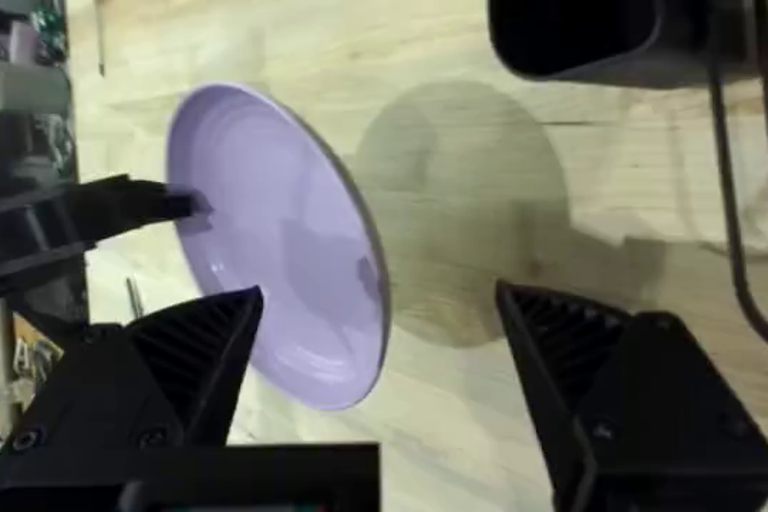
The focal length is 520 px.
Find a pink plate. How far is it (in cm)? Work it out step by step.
Pixel: (278, 236)
Endpoints: (184, 102), (376, 380)
Span in pixels = √((376 − 184)² + (380 − 102)²) = 338 px
True span ≈ 17.0 cm
Distance from the camera = focal length × true span / span in pixels = 520 × 17.0 / 338 = 26.2 cm
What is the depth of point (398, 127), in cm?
37.1
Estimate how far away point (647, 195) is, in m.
0.264
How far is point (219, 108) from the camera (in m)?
0.261
